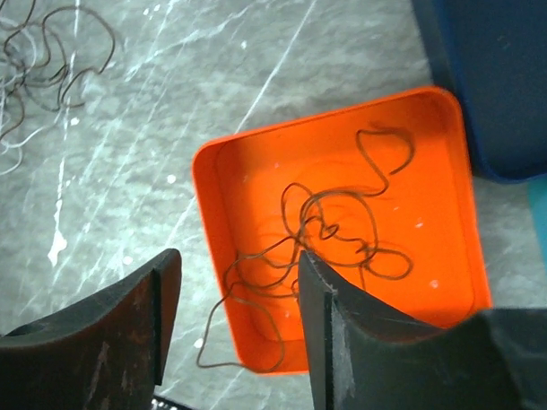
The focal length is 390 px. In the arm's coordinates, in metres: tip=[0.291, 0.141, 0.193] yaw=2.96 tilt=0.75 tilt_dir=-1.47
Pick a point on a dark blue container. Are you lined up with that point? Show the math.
Dark blue container: at (531, 75)
Where the gripper would land, going straight down: (303, 197)
Gap right in the picture ≈ 0.159 m
Gap up in the picture ≈ 0.091 m
Picture right, in the arm's axes = (cos(yaw), sin(yaw)) = (cos(2.96), sin(2.96)) = (-0.984, 0.181)
Picture up, in the arm's axes = (-sin(yaw), cos(yaw)) = (-0.181, -0.984)
Move = gap right * picture right + gap up * picture up = 0.159 * (-0.984, 0.181) + 0.091 * (-0.181, -0.984) = (-0.173, -0.061) m
Goal = tip + move = (0.291, 0.141) + (-0.173, -0.061) = (0.118, 0.080) m
Distance to move = sqrt((-0.173)^2 + (-0.061)^2) = 0.183 m
Lined up (within 0.02 m)? 0.183 >= 0.02, so no
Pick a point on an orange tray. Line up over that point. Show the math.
Orange tray: at (432, 219)
Where the gripper would land, going straight down: (303, 197)
Gap right in the picture ≈ 0.101 m
Gap up in the picture ≈ -0.014 m
Picture right, in the arm's axes = (cos(yaw), sin(yaw)) = (cos(2.96), sin(2.96)) = (-0.984, 0.181)
Picture up, in the arm's axes = (-sin(yaw), cos(yaw)) = (-0.181, -0.984)
Move = gap right * picture right + gap up * picture up = 0.101 * (-0.984, 0.181) + (-0.014) * (-0.181, -0.984) = (-0.097, 0.032) m
Goal = tip + move = (0.291, 0.141) + (-0.097, 0.032) = (0.194, 0.173) m
Distance to move = sqrt((-0.097)^2 + 0.032^2) = 0.102 m
Lined up before moving (within 0.02 m)? 0.102 >= 0.02, so no
